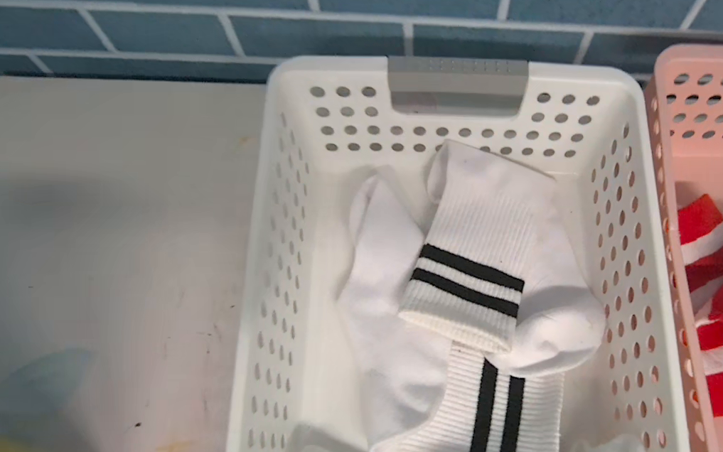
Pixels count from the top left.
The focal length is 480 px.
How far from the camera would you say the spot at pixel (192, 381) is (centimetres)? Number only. 31.6
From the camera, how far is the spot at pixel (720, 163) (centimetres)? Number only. 32.0
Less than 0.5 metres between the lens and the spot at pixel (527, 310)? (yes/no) yes
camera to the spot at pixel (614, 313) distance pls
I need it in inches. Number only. 10.5
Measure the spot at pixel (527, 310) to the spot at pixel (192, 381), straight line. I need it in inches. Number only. 8.5
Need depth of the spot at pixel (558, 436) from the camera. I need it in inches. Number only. 9.7
